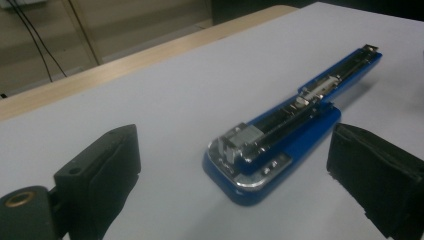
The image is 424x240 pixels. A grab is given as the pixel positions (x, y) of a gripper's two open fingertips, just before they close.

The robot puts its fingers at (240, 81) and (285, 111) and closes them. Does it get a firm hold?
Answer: No

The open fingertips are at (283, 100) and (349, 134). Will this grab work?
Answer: Yes

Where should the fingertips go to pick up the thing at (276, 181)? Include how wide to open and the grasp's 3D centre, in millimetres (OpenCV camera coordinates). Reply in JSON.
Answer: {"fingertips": [[271, 104], [348, 142]], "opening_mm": 74, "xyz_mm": [86, 2, 196]}

